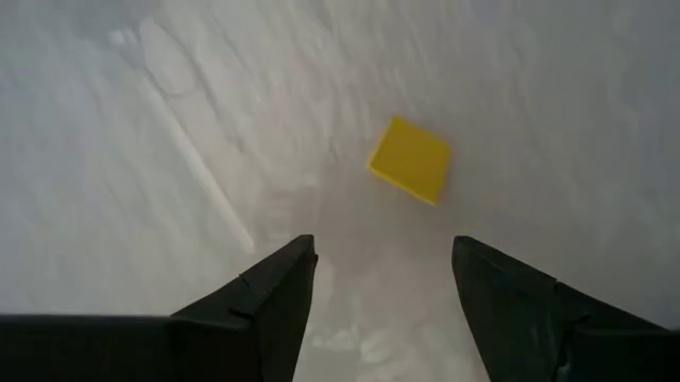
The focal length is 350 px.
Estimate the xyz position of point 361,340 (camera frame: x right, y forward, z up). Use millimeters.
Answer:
(9, 160, -68)

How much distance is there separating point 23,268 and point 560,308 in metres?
0.21

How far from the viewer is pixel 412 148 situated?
0.15 metres

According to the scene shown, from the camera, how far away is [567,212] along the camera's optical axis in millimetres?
156

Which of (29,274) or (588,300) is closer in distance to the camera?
(588,300)

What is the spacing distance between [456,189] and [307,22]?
0.325 ft

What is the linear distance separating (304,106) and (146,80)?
0.07 meters

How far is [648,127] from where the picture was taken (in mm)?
153

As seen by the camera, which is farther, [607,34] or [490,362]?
[607,34]

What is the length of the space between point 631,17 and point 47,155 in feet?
0.88

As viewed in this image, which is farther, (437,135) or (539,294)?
(437,135)

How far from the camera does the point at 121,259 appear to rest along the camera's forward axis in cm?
15.7

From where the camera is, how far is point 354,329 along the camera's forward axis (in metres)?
0.16

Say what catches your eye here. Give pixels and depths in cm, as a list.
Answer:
- yellow block (410, 159): 15.1 cm

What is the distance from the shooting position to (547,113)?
0.15 meters

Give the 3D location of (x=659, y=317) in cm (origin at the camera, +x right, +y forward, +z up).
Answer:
(14.7, 15.9, -5.7)

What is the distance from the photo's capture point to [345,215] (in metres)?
0.16

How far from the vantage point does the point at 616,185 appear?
15.5cm
